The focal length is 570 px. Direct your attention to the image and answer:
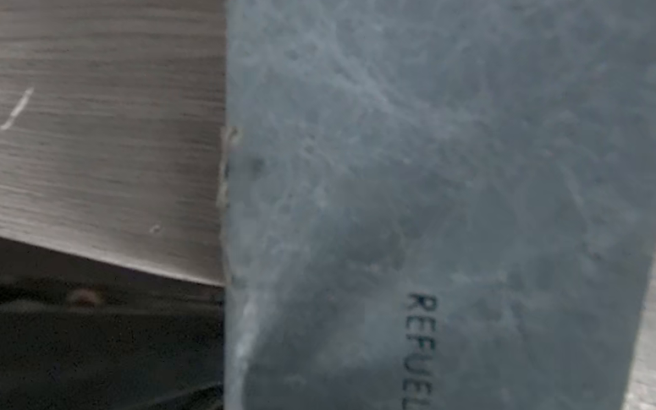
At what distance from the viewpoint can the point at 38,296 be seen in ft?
0.36

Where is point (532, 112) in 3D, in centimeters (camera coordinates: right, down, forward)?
(2.8, -1.2, 7.7)

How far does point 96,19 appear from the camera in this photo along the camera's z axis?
0.16 metres

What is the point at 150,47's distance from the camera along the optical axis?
0.15 meters

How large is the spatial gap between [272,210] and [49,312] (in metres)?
0.04

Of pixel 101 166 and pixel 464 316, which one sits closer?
pixel 464 316

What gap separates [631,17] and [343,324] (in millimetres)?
57

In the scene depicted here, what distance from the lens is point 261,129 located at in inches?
3.27

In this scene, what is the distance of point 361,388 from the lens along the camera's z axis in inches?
3.59

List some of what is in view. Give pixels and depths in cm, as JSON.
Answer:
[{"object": "lid", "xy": [456, 156], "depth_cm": 8.0}]

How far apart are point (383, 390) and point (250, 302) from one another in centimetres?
2.4

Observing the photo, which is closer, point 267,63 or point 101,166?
point 267,63

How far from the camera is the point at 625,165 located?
3.09 inches

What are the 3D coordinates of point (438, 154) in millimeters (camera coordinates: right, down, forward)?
(15, -7, 81)

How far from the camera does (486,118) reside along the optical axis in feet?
0.26

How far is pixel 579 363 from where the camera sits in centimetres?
8.8
